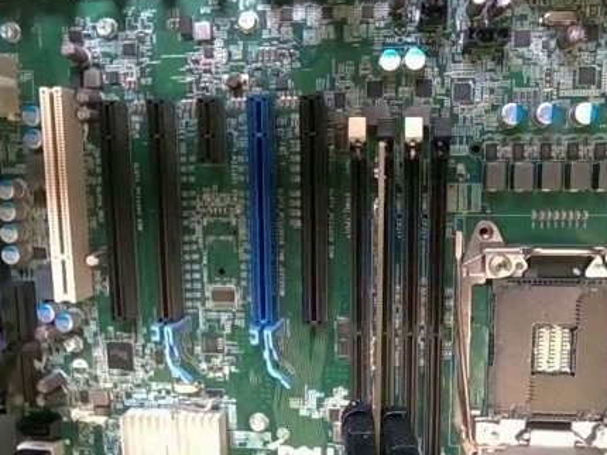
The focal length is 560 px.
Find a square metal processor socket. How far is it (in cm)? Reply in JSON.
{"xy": [556, 338], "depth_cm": 22.0}
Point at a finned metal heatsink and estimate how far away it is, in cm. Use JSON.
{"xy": [172, 452], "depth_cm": 23.7}
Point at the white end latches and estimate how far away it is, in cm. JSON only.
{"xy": [359, 127], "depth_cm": 20.1}
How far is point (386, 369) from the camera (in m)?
0.23
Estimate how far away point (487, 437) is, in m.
0.23
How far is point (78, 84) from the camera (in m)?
0.23
